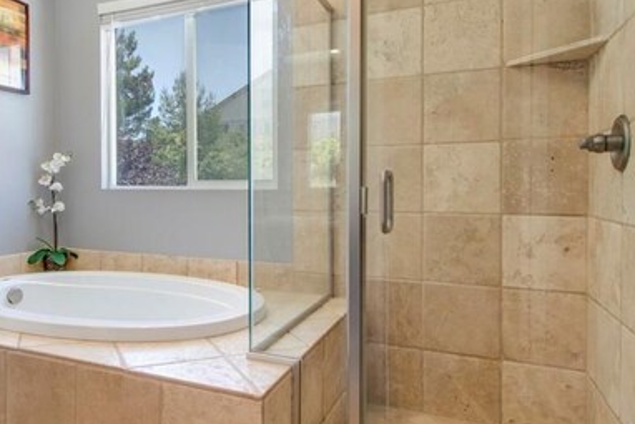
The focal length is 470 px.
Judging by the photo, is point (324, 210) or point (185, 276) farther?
point (185, 276)

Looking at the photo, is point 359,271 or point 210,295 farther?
point 210,295

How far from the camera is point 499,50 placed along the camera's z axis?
1968 mm

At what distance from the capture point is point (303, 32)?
2.03 metres

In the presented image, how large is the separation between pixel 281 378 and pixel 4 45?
2378mm

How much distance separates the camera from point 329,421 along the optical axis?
160 centimetres

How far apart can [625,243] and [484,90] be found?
748 mm

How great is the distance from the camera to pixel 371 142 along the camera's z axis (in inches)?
62.2

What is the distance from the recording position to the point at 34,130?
2605 mm

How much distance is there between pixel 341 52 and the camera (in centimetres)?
175

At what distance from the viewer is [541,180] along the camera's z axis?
6.46 ft

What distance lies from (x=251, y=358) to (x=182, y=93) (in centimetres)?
172

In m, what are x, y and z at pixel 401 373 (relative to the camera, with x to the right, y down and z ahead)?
(0.32, 0.65, 2.03)

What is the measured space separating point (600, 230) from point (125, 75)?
2493 millimetres

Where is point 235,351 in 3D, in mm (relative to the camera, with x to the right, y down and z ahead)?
(-278, 455, 1542)

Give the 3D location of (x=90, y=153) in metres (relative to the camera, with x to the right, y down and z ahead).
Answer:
(-1.41, -0.36, 2.72)

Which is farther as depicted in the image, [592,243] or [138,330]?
[592,243]

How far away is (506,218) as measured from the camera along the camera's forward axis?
2.03 m

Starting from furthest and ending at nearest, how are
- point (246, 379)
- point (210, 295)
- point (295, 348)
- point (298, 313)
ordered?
point (210, 295), point (298, 313), point (295, 348), point (246, 379)

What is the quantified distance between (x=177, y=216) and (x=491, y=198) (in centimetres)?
159

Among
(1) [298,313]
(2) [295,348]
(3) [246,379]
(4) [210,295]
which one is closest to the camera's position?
(3) [246,379]

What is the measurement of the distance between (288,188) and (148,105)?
123 centimetres

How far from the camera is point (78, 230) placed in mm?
2765
